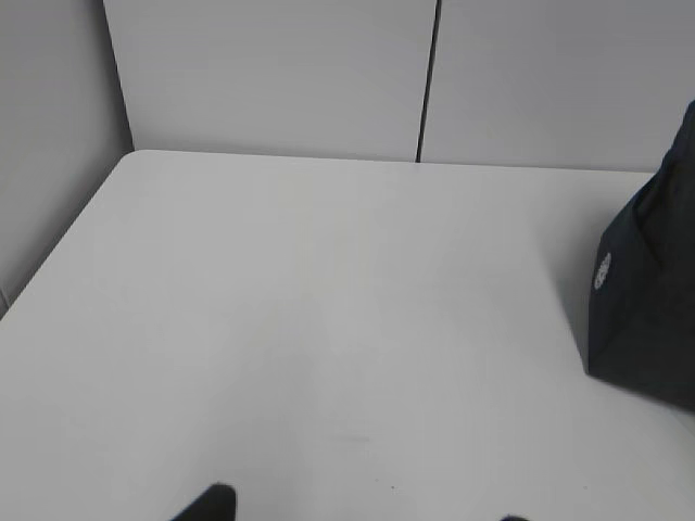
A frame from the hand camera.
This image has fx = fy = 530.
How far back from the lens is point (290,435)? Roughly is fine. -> Roughly 35 centimeters
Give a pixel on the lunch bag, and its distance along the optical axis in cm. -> (645,293), 35 centimeters
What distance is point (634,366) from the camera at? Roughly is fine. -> Roughly 38 centimeters
